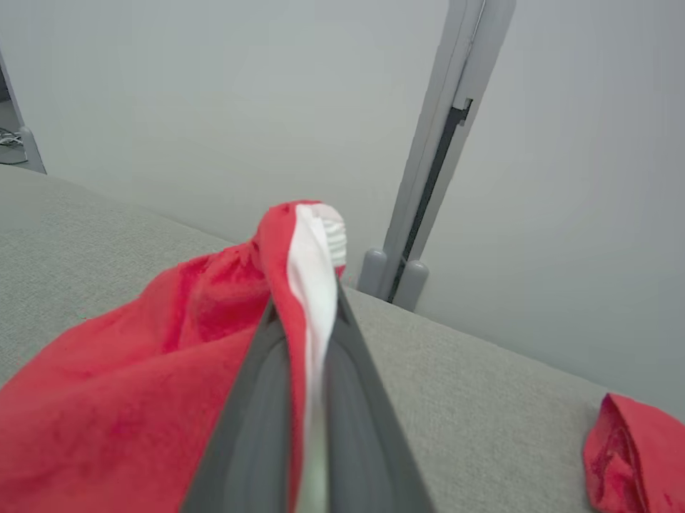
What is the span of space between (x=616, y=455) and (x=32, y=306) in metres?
0.414

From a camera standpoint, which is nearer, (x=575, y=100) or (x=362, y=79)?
(x=575, y=100)

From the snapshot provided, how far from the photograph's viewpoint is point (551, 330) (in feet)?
1.889

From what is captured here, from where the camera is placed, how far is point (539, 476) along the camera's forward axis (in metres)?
0.222

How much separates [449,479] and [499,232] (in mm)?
395

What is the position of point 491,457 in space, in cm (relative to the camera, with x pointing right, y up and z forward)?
(9.4, -12.6, 22.6)

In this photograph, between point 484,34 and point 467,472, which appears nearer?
point 467,472

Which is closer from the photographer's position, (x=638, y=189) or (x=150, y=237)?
(x=150, y=237)

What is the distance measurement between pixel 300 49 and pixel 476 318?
510 mm

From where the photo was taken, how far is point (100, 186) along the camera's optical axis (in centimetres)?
82.8

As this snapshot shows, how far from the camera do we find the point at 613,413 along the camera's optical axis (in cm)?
25.5

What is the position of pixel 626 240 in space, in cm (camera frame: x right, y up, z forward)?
(36.4, 2.1, 47.0)

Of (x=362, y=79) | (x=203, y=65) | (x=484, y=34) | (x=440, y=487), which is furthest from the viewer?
(x=203, y=65)

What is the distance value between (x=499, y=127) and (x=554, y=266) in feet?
0.709

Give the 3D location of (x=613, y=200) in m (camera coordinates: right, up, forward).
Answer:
(0.335, 0.070, 0.453)

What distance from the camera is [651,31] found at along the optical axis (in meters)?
0.361

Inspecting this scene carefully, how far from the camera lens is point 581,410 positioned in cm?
28.0

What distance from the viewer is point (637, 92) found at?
39.1 centimetres

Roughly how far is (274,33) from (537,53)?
0.343 m

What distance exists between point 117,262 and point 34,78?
2.559ft

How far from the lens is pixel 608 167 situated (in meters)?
0.436

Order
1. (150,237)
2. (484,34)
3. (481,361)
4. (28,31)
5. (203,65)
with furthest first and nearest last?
1. (28,31)
2. (203,65)
3. (484,34)
4. (150,237)
5. (481,361)

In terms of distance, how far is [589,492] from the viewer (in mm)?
215
